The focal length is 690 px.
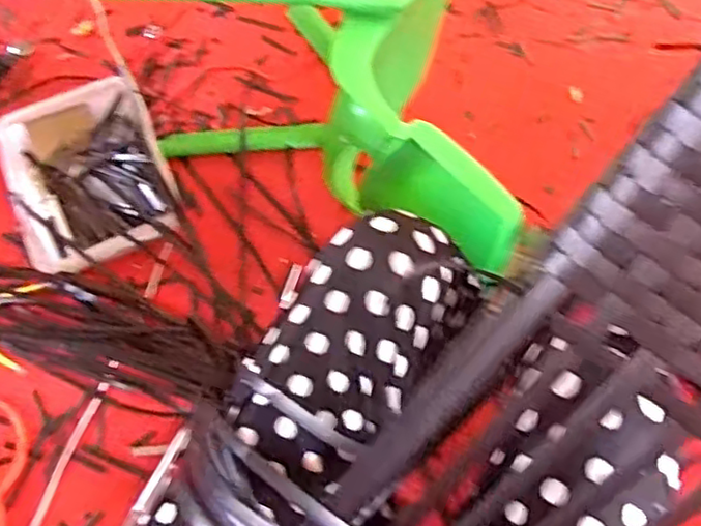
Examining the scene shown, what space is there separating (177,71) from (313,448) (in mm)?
822

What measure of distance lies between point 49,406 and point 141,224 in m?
0.272

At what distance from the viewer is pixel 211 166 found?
3.353ft

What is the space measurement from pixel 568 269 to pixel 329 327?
0.232 m

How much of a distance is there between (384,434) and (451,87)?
761 mm

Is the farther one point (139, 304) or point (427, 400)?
point (139, 304)

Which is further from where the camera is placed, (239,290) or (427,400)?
(239,290)

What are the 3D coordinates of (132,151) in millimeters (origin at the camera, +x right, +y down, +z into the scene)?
(-332, -169, 1006)

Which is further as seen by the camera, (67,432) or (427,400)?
(67,432)

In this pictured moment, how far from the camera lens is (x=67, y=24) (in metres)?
1.187

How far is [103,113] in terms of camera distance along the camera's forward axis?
1.049 m

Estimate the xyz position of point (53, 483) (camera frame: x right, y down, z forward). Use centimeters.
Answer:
(-38.1, 27.8, 87.5)

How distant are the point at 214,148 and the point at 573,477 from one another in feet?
2.461

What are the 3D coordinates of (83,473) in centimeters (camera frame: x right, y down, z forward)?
(-34.5, 26.8, 88.2)

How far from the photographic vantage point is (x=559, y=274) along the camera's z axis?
275 mm

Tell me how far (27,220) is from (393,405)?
664mm

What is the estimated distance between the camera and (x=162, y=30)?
114.9 cm

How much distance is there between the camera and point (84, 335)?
95.2cm

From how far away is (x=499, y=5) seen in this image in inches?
47.07

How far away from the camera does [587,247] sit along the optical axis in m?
0.266

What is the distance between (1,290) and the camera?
37.79 inches
